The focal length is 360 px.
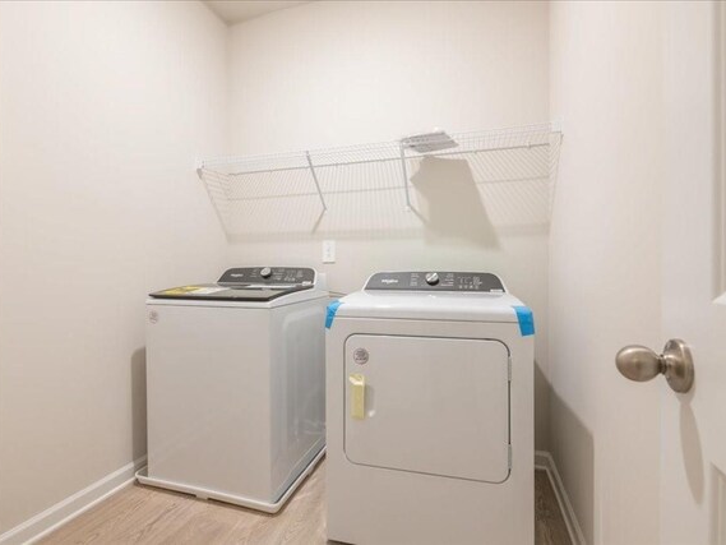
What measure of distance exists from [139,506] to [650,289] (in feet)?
6.53

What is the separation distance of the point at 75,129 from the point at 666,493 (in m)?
2.08

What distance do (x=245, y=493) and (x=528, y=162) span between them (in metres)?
2.08

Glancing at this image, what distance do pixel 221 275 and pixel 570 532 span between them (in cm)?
217

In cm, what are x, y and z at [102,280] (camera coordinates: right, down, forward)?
(-116, 3, 156)

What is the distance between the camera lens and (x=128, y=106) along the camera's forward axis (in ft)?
5.55

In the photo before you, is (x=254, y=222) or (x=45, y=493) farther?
(x=254, y=222)

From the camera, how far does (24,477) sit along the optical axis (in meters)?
1.27

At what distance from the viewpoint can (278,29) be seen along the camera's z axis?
90.4 inches

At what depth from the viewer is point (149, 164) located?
1807 mm

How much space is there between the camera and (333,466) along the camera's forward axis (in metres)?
1.31

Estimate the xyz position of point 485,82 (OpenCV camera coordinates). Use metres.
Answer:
(0.66, -1.03, 1.97)

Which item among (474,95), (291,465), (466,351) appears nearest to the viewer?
(466,351)

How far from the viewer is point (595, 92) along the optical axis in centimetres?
117

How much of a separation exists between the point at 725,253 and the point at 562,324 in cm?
133

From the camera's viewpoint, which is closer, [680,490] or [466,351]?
[680,490]

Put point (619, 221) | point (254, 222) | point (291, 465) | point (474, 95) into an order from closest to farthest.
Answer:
point (619, 221), point (291, 465), point (474, 95), point (254, 222)

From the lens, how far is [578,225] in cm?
136

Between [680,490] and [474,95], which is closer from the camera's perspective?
[680,490]

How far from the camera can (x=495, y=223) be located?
1969mm

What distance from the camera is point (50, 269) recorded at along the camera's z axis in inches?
53.3

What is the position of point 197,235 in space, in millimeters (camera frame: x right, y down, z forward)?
(-996, -221, 2123)

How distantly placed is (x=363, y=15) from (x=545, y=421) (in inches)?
98.4
